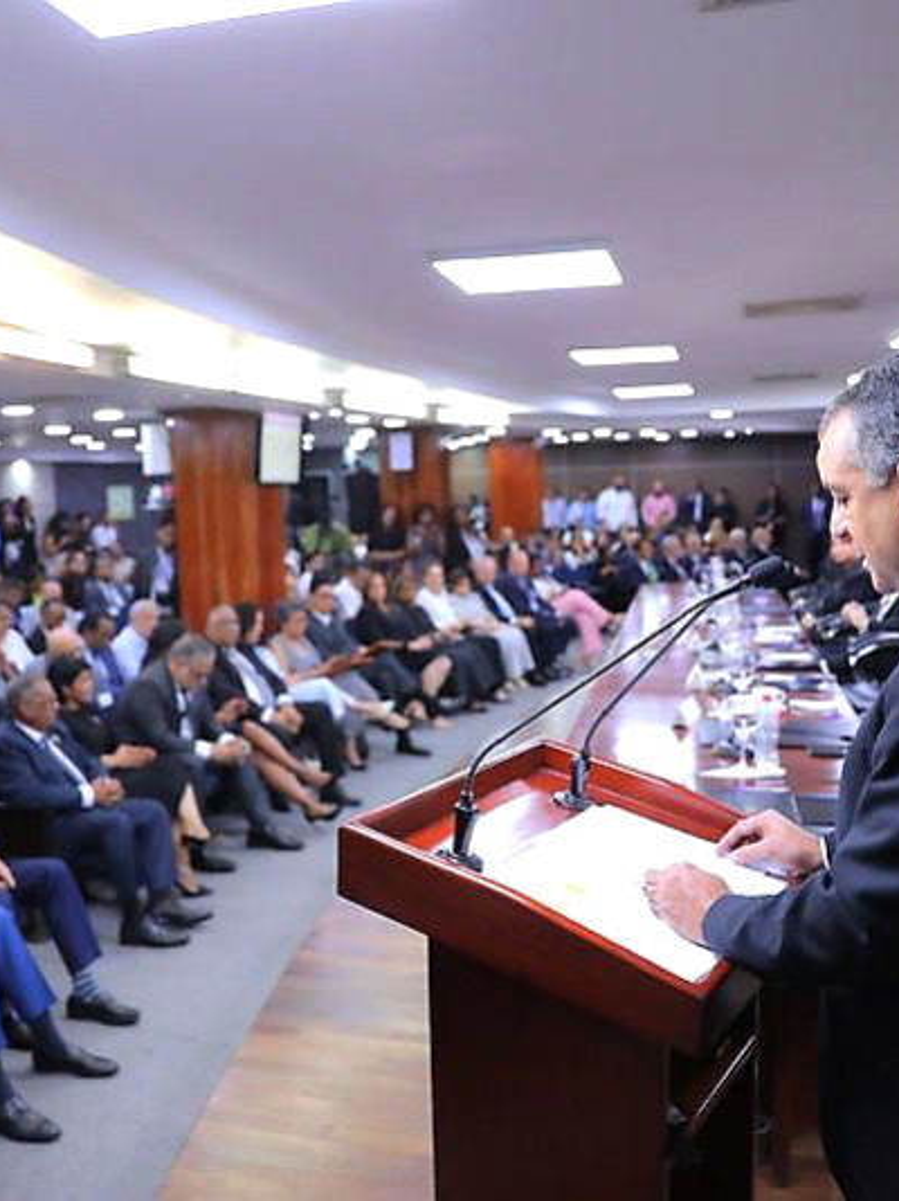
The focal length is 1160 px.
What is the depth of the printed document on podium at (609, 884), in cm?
139.3
